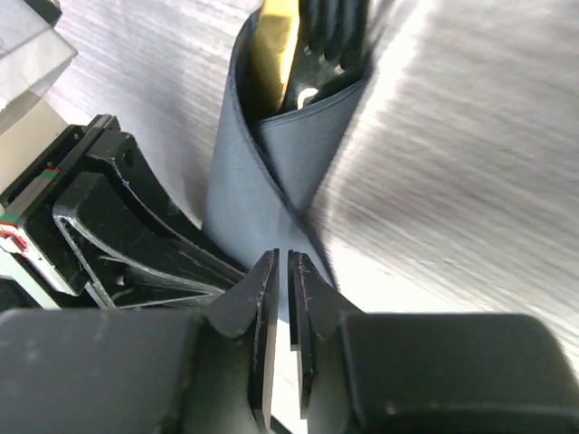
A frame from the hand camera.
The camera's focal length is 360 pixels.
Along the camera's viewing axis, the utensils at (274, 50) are 119 mm out.
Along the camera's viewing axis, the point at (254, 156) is 143 mm out.
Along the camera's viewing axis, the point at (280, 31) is 114 mm out.
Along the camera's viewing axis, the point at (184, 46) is 153 mm out.
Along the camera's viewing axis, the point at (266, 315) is 93 mm out.
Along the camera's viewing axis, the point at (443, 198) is 116 mm out.
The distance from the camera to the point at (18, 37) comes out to 100 mm.
